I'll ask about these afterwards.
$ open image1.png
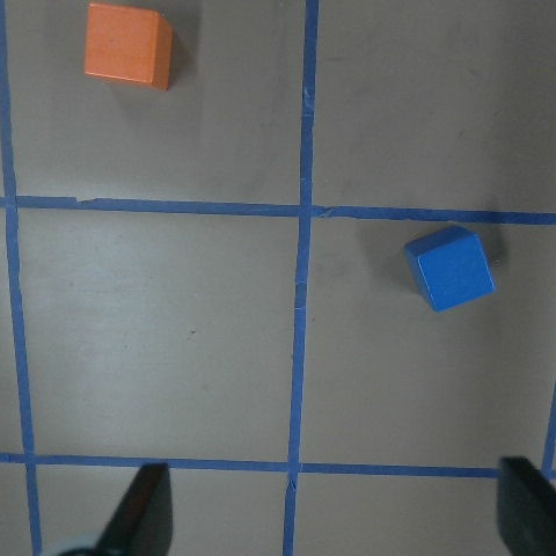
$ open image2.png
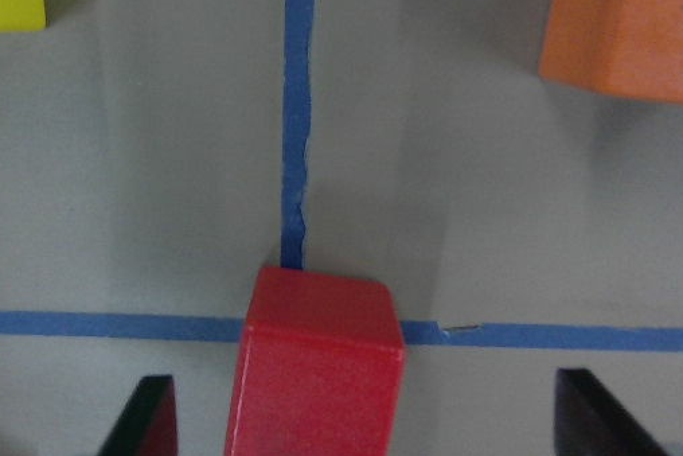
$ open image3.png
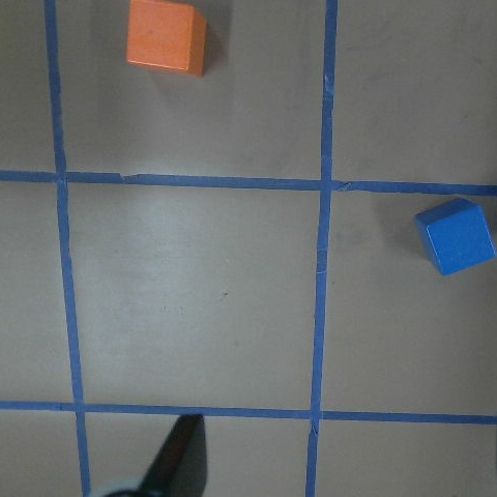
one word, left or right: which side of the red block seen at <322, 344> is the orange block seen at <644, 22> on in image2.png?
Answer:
right
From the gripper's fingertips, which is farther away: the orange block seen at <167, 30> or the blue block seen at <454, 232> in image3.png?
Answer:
orange block
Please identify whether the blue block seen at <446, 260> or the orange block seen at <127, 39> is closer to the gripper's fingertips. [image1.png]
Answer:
blue block
